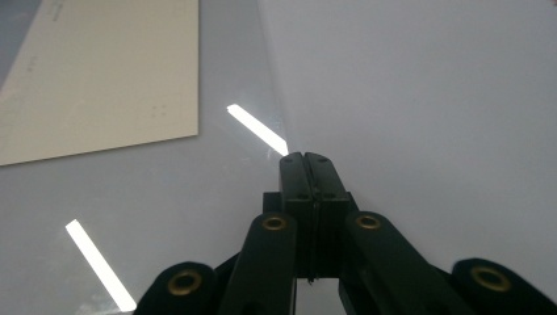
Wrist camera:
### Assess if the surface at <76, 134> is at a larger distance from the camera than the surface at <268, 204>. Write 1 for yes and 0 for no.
1

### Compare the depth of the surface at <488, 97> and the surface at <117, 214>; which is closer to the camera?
Going with the surface at <117, 214>.

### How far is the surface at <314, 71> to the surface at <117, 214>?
The distance is about 14.2 centimetres.

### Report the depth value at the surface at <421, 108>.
The surface at <421, 108> sits about 16.7 centimetres away.

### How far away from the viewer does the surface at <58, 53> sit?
It's about 21.2 centimetres away.

